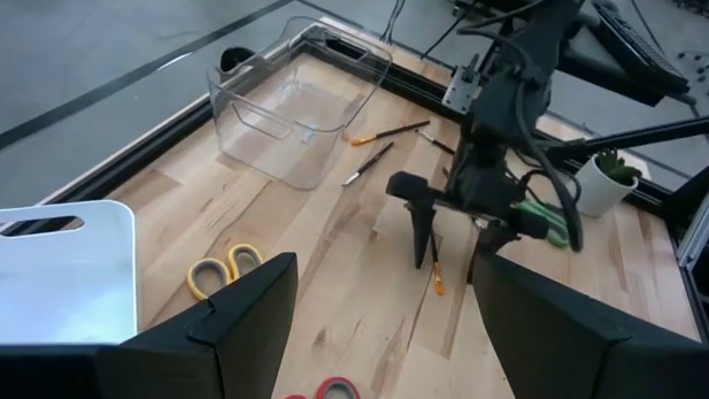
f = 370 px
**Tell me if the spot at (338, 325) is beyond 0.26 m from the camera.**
Yes

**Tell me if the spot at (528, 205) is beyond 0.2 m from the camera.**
Yes

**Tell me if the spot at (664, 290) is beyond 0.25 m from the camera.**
Yes

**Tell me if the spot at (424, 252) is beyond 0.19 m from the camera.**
Yes

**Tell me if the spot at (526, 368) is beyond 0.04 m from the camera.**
Yes

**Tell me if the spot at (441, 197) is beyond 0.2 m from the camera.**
Yes

